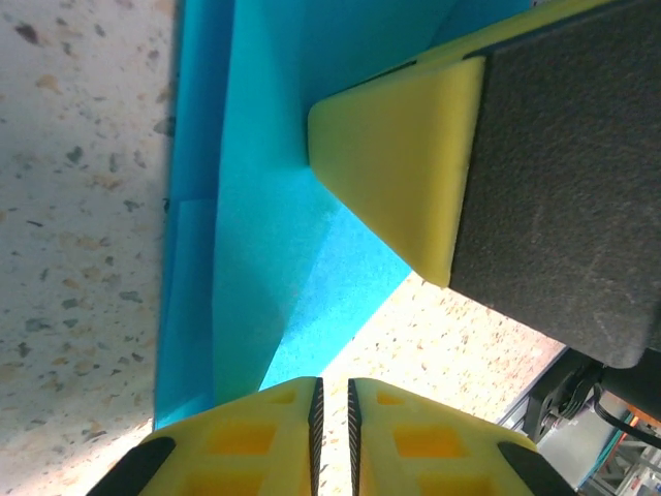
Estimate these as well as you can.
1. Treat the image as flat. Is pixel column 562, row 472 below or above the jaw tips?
below
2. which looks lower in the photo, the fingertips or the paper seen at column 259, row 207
the fingertips
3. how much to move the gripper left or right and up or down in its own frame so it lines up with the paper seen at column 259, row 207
left: 16 millimeters; up: 42 millimeters
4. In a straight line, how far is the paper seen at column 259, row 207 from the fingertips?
approx. 46 millimeters
